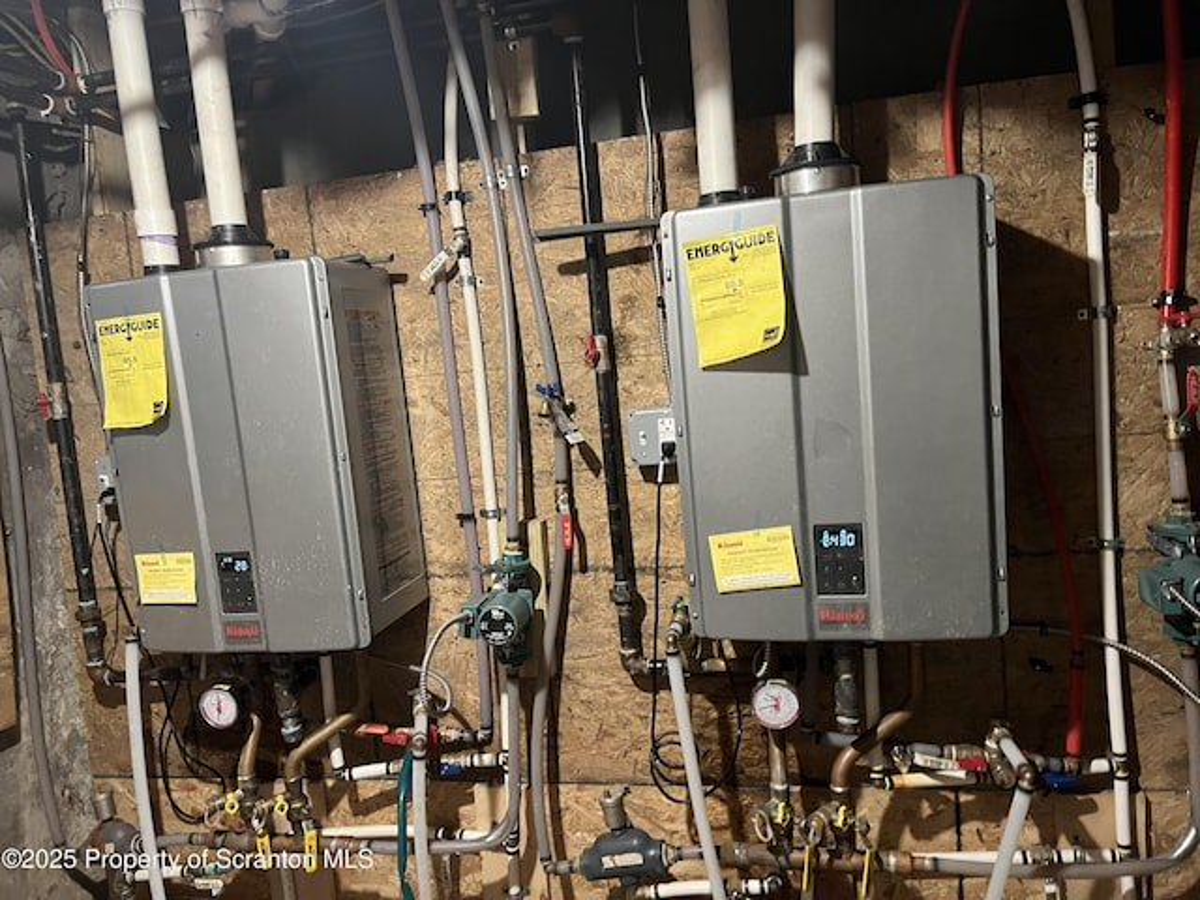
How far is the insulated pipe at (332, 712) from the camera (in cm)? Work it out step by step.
Opposite edges: (324, 656), (337, 770)
Physical span ~ 24.0 cm
Span in the image = sqrt((337 - 324)**2 + (770 - 656)**2) = 115 px
Focal length ~ 770 px
Depth = focal length * physical span / span in the image = 770 * 24.0 / 115 = 160.7 cm
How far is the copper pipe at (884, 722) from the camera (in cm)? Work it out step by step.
Opposite edges: (924, 663), (833, 798)
Physical span ~ 29.3 cm
Span in the image = sqrt((924 - 833)**2 + (798 - 663)**2) = 163 px
Depth = focal length * physical span / span in the image = 770 * 29.3 / 163 = 138.4 cm
